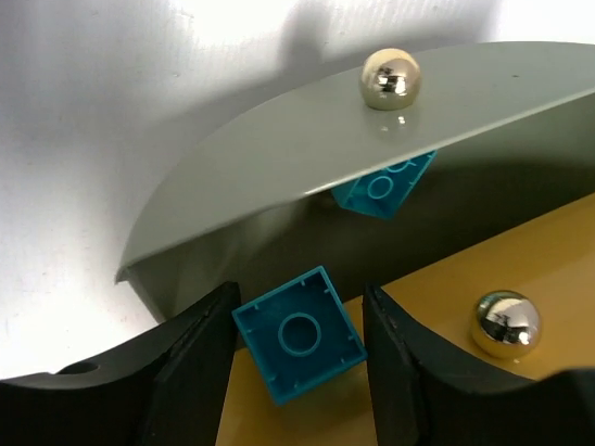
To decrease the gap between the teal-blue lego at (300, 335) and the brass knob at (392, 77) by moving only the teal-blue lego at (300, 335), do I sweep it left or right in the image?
Right
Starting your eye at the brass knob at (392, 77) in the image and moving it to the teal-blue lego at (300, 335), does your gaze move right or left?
Left
